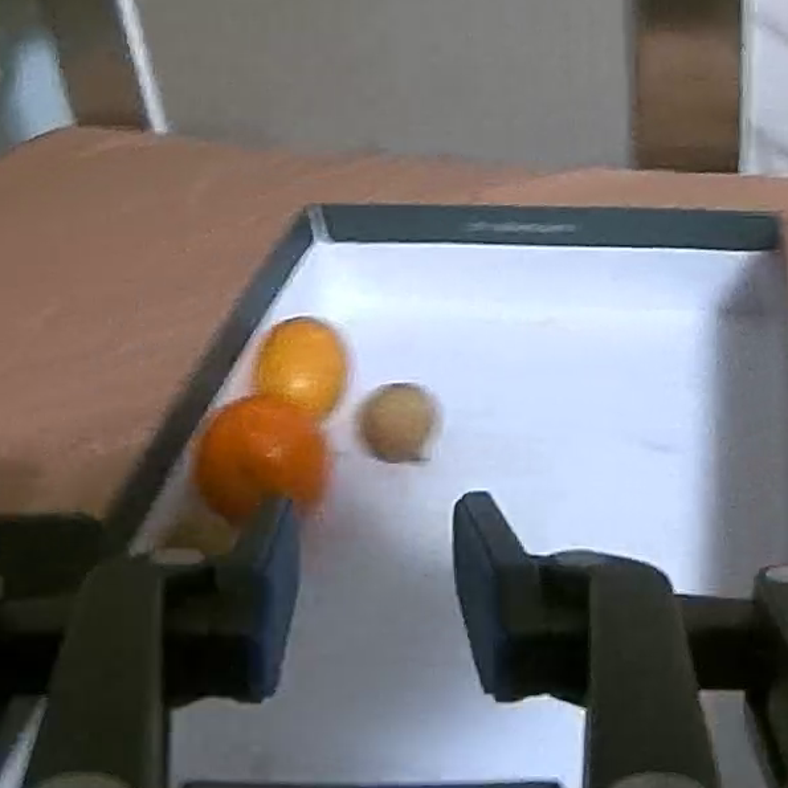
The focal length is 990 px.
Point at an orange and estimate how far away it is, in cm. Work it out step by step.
Position in the image: (301, 366)
Edges: (260, 343), (346, 382)
Size in the image = √((346 − 260)² + (382 − 343)²) = 94 px
Actual size ≈ 3.0 cm
Depth = focal length × actual size ÷ size in the image = 990 × 3.0 ÷ 94 = 31.6 cm
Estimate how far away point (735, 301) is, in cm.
32.6
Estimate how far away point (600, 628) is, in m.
0.08
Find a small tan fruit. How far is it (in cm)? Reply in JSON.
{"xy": [396, 420], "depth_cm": 29.5}
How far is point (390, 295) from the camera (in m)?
0.36
